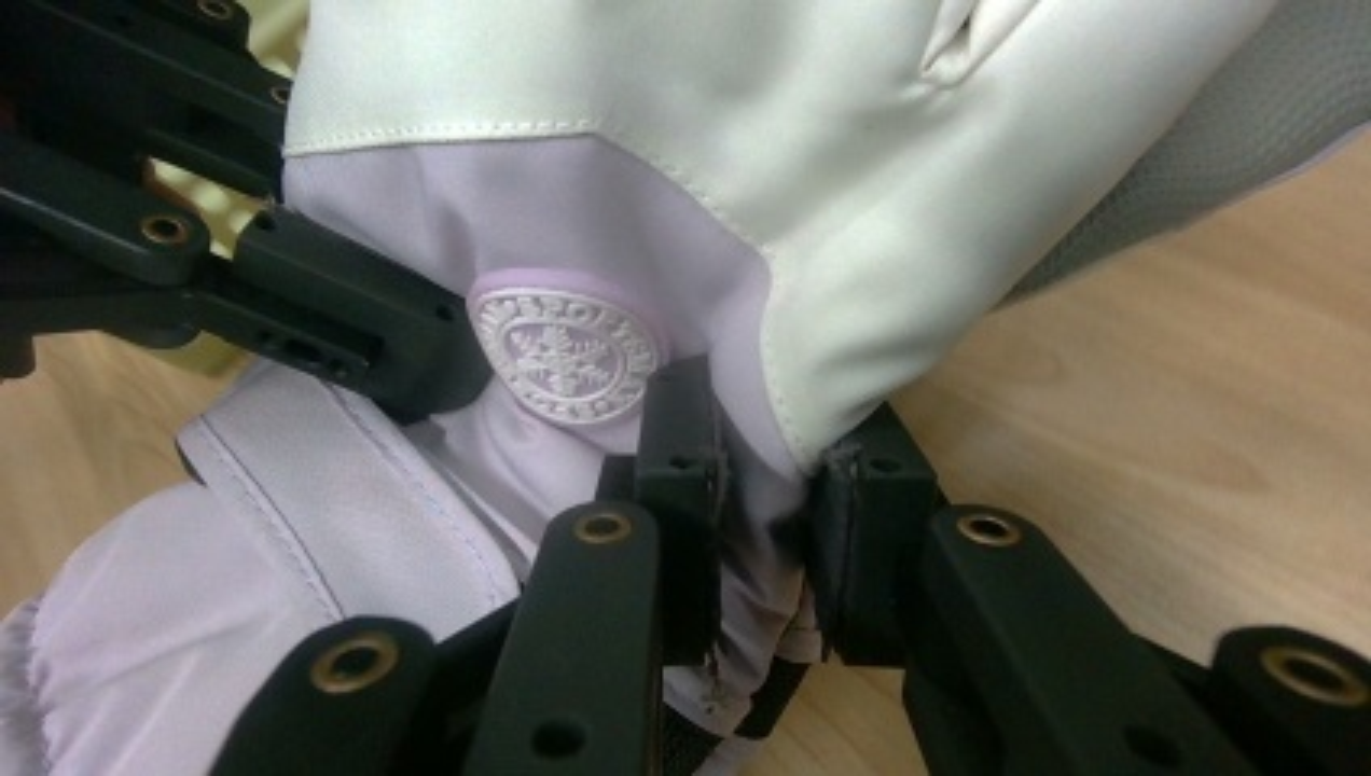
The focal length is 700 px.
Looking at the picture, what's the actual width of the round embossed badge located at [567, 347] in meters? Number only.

0.022

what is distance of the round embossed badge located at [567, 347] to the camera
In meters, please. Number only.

0.087

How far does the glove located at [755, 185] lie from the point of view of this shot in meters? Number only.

0.076

